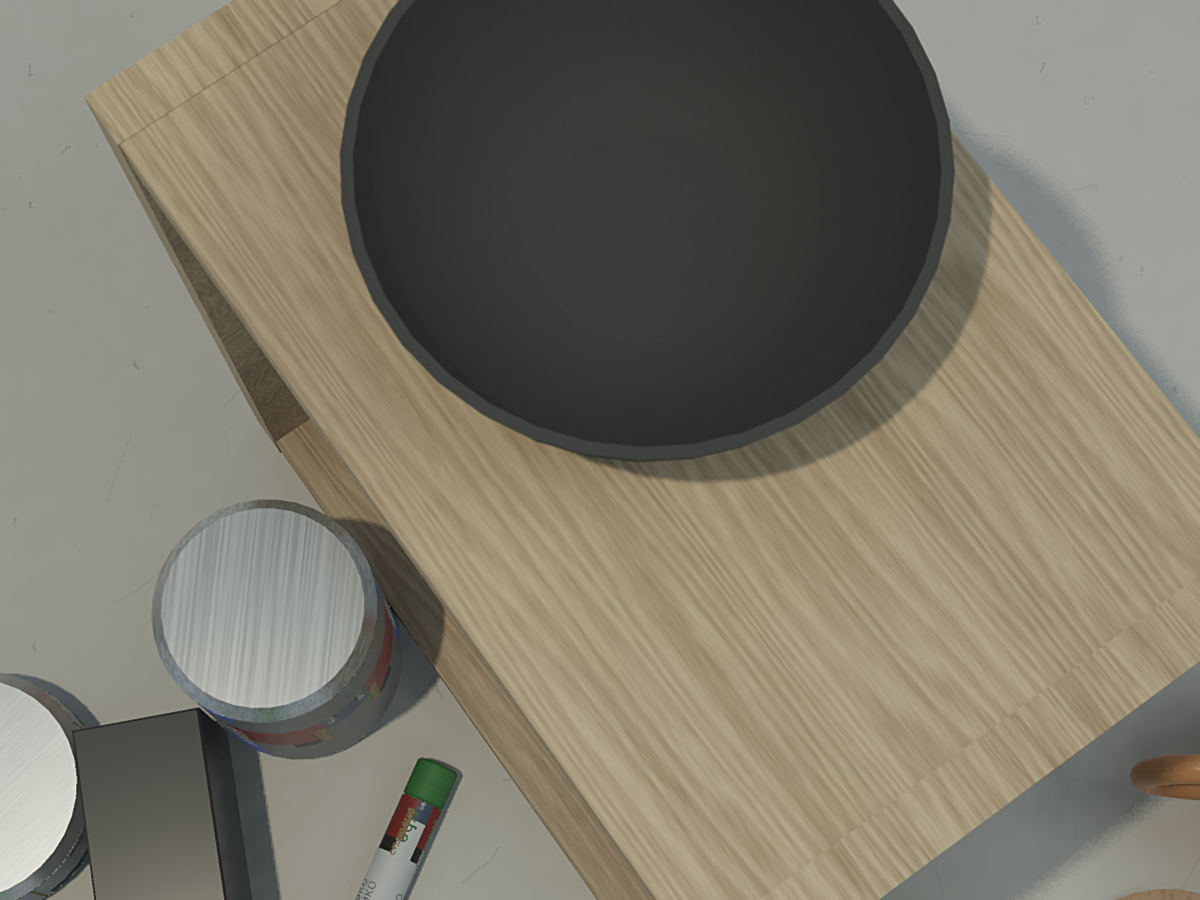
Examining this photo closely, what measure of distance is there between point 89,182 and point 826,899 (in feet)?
1.634

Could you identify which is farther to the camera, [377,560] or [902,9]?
[902,9]

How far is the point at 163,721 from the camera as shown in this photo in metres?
0.801

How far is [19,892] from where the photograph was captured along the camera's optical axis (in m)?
0.820

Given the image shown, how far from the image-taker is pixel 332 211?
0.584 metres

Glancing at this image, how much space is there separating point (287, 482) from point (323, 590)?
0.425 feet

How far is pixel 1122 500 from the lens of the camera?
56.7 centimetres

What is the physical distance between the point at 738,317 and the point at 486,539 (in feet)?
0.268

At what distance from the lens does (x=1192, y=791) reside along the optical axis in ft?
2.748

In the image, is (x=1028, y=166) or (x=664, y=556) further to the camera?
(x=1028, y=166)

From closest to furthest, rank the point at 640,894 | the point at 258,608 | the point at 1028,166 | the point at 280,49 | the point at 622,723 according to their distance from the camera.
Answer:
the point at 622,723
the point at 280,49
the point at 258,608
the point at 640,894
the point at 1028,166

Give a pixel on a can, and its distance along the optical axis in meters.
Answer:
(278, 628), 0.765 meters

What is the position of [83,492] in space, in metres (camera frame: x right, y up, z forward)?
(-0.195, -0.016, 0.889)

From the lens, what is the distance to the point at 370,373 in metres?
0.574

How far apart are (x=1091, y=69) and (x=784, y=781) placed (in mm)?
470

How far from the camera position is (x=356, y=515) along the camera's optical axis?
870 mm

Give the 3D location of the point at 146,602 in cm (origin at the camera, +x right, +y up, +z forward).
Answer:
(-16.9, -5.7, 87.8)

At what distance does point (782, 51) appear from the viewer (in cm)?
57.2
